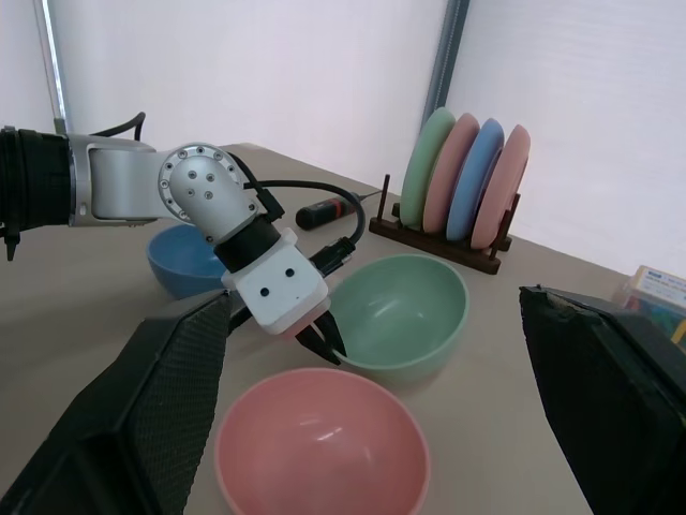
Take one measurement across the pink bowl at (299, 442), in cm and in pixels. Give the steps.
Actual size ≈ 13.5 cm
Opposite edges: (215, 442), (424, 442)
Size in pixels = 424 − 215 = 209 px
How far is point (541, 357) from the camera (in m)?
0.089
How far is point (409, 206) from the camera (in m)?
0.622
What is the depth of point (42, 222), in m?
0.285
